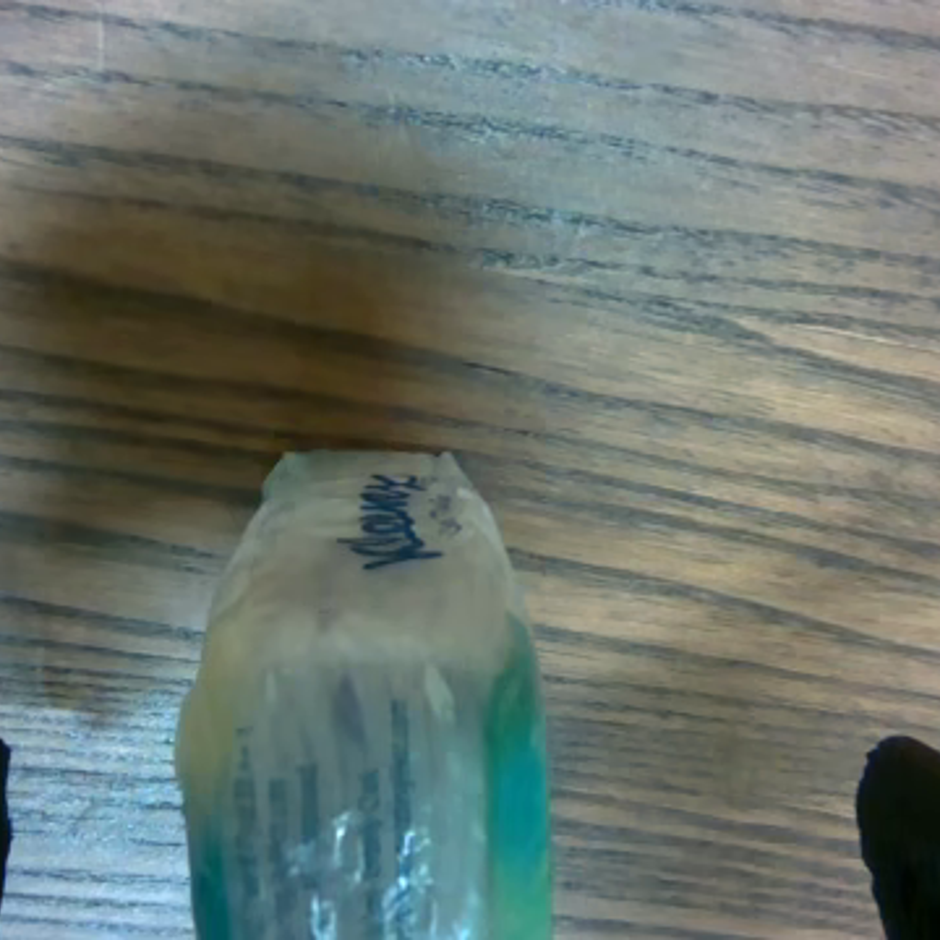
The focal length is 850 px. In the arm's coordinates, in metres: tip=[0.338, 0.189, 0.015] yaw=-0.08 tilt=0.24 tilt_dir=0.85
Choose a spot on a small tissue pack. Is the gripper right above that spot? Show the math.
Small tissue pack: pixel (372, 706)
Spot straight below the gripper: (431, 684)
Error right in the image ≈ -0.010 m
Error up in the image ≈ 0.025 m, after correcting for the viewing angle (in raw pixels, the point is below the landing spot)
Image right, in the arm's axes = (cos(yaw), sin(yaw)) = (cos(-0.08), sin(-0.08)) = (0.997, -0.080)
Image up, in the arm's axes = (-sin(yaw), cos(yaw)) = (0.080, 0.997)
Move = error right * image right + error up * image up = -0.010 * (0.997, -0.080) + 0.025 * (0.080, 0.997) = (-0.008, 0.026) m
Target = tip + move = (0.338, 0.189) + (-0.008, 0.026) = (0.330, 0.215) m
Distance to move = sqrt((-0.008)^2 + 0.026^2) = 0.027 m
Lined up (within 0.02 m)? 0.027 >= 0.02, so no
